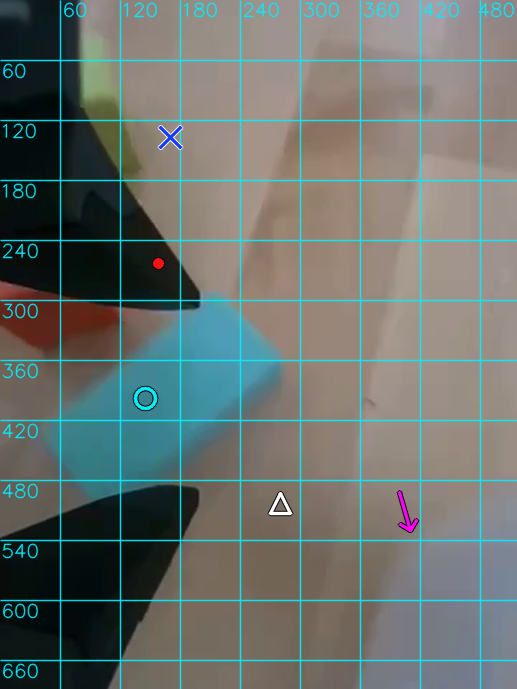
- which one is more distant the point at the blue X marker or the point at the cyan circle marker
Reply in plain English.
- Comparing the point at the blue X marker with the point at the cyan circle marker, the object at greater depth is the point at the blue X marker.
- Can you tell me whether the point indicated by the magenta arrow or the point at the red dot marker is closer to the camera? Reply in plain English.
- When the point indicated by the magenta arrow and the point at the red dot marker are compared by distance to the camera, the closer is the point at the red dot marker.
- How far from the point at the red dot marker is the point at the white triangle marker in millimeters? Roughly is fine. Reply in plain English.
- Measured point to point, the point at the white triangle marker and the point at the red dot marker are 75 millimetres apart.
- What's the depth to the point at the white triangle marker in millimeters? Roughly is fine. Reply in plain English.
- Seen from the camera, the point at the white triangle marker lies at a depth of 124 millimetres.
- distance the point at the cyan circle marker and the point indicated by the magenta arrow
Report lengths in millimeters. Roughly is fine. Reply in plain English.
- The direct distance between the point at the cyan circle marker and the point indicated by the magenta arrow works out to 78 millimetres.
